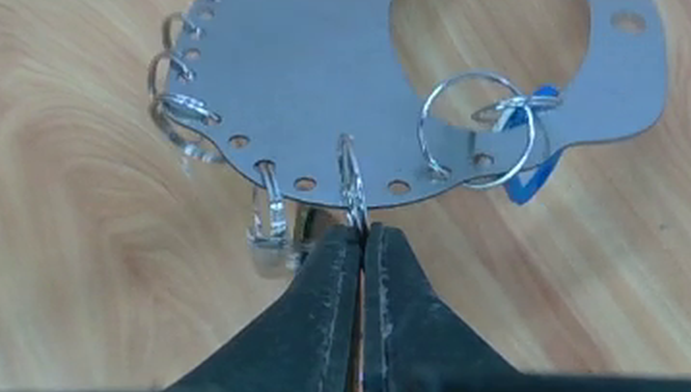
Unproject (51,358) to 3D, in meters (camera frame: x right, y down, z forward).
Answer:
(-0.083, 0.045, 0.237)

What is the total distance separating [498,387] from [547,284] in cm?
21.3

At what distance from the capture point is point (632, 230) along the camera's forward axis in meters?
0.246

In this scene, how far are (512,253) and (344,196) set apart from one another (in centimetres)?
8.9

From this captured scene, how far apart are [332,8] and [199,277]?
89 mm

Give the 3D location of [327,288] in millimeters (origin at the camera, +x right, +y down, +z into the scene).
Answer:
(-2, 12, 113)

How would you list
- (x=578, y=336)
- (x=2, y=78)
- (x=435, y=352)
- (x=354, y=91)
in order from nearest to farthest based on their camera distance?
(x=435, y=352)
(x=354, y=91)
(x=578, y=336)
(x=2, y=78)

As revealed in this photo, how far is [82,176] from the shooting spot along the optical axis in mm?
254

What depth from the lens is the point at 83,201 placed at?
252 millimetres

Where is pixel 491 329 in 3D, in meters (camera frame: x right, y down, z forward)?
(0.042, 0.038, 0.238)

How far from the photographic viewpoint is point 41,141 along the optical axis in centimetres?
25.8

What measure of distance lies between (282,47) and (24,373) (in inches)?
4.73

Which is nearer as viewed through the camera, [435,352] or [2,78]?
[435,352]

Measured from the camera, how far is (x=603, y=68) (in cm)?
19.6

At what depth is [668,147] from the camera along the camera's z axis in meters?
0.254

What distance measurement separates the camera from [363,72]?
0.196 m

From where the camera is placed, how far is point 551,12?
269mm

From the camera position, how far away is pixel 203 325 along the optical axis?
0.239 meters

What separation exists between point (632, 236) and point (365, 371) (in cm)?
17.9

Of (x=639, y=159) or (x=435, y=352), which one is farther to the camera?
(x=639, y=159)

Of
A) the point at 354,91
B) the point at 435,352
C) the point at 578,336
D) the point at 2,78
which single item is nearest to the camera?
the point at 435,352

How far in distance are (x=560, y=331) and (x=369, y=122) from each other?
94 mm
